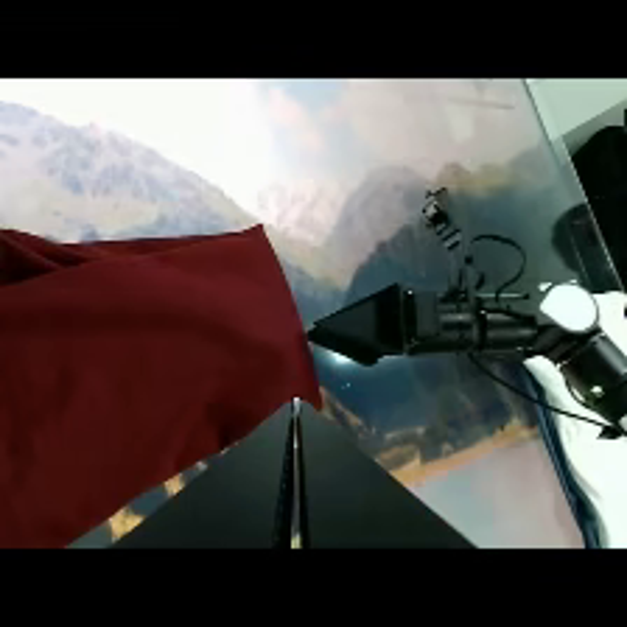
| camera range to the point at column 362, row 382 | 69 cm |
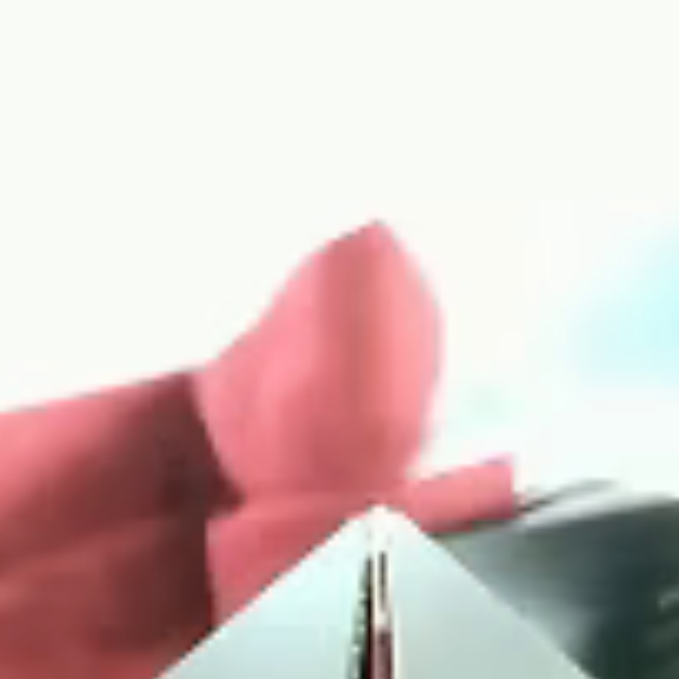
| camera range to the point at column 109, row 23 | 71 cm |
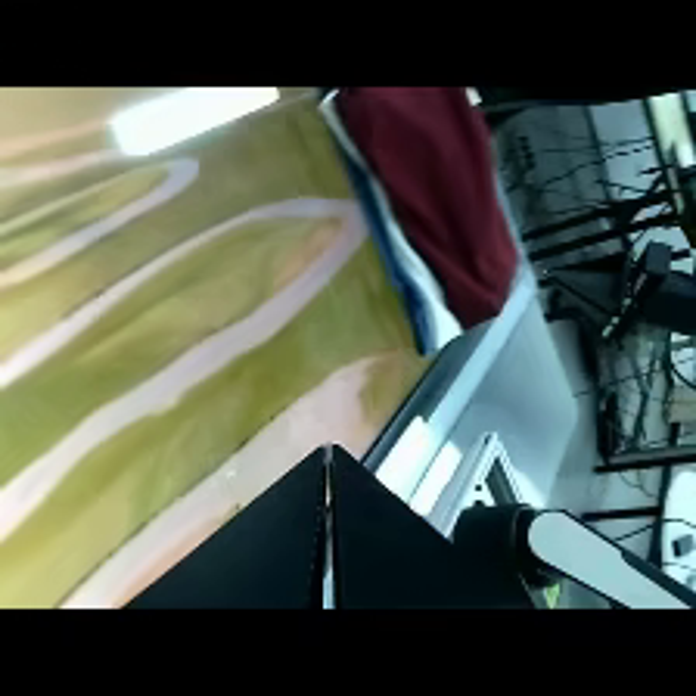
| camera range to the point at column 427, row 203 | 87 cm |
